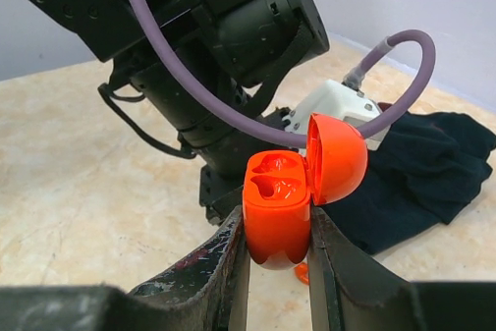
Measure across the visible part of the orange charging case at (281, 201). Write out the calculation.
Real size ≈ 4.8 cm
Opposite edges: (247, 248), (342, 121)
Size in pixels = √((342 - 247)² + (248 - 121)²) = 159 px
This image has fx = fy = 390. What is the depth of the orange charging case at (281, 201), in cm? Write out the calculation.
Depth = focal length × real size / size in pixels = 390 × 4.8 / 159 = 11.8 cm
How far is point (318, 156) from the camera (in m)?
0.112
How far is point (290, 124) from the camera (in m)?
0.312
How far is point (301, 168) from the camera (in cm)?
12.7
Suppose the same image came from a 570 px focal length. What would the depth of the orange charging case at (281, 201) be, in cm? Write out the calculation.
Depth = focal length × real size / size in pixels = 570 × 4.8 / 159 = 17.2 cm
